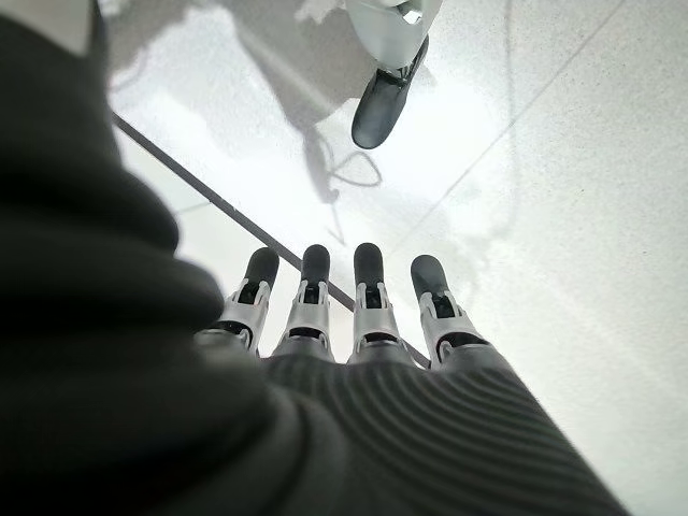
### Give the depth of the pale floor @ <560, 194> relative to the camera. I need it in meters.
It's 0.504 m away.

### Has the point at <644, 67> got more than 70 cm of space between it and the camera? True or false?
false

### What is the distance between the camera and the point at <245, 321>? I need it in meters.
About 0.098 m from the camera.

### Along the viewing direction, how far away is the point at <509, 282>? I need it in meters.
It's about 0.558 m away.

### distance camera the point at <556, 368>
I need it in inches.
About 23.2 in from the camera.

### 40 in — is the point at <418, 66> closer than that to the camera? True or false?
true

